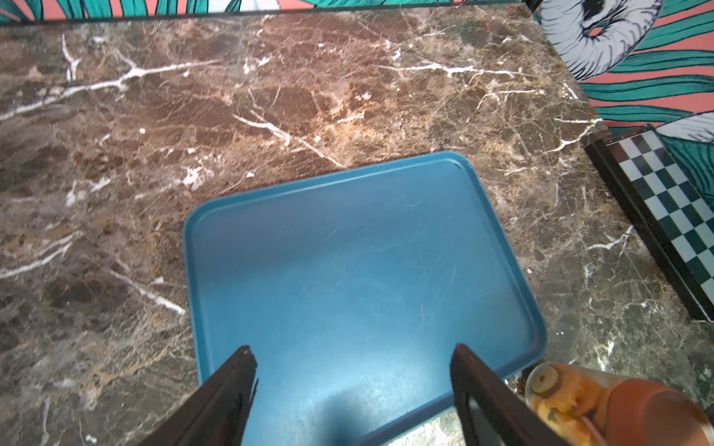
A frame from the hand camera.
(1) Could you estimate how far point <355, 222> is from the camera, in cm? Tell me briefly.
Solution: Looking through the camera, point <355, 222> is about 31.1 centimeters away.
(2) Could you estimate how far point <574, 248> is from the camera, in cm? Tell me briefly.
Solution: Looking through the camera, point <574, 248> is about 36.9 centimeters away.
(3) Could you estimate how far point <373, 208> is from the camera, in cm? Tell me briefly.
Solution: Looking through the camera, point <373, 208> is about 32.1 centimeters away.
(4) Could you estimate how far point <309, 137> is from the camera, in cm? Tell me briefly.
Solution: Looking through the camera, point <309, 137> is about 34.3 centimeters away.
(5) Could you estimate how far point <388, 191> is from the camera, in cm? Tell me briefly.
Solution: Looking through the camera, point <388, 191> is about 33.3 centimeters away.
(6) Could you estimate how far point <519, 378> is from the camera, in cm? Tell me briefly.
Solution: Looking through the camera, point <519, 378> is about 29.4 centimeters away.
(7) Quick one: depth of point <95, 73>, in cm? Tell me briefly.
Solution: Looking through the camera, point <95, 73> is about 31.2 centimeters away.
